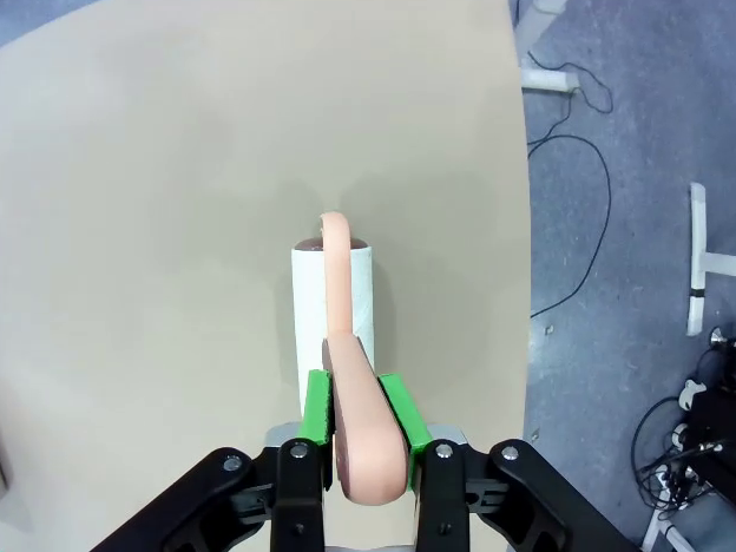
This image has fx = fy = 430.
sensor-to-pink lint roller located at (333, 296) distance (cm) ... 18.8
pixel (600, 367) or pixel (65, 104) farther away ... pixel (600, 367)
distant one of pixel (612, 245), pixel (307, 94) ... pixel (612, 245)
pixel (109, 100) camera distance (cm) ... 26.4
est. distance pixel (307, 94) to the pink lint roller located at (333, 296) (cm) ... 14.7
line length pixel (109, 100) to pixel (692, 179) (cm) ... 157.1
pixel (692, 179) depth estimate (cm) ... 112.8
pixel (612, 245) to pixel (65, 104) dist (cm) ... 132.3
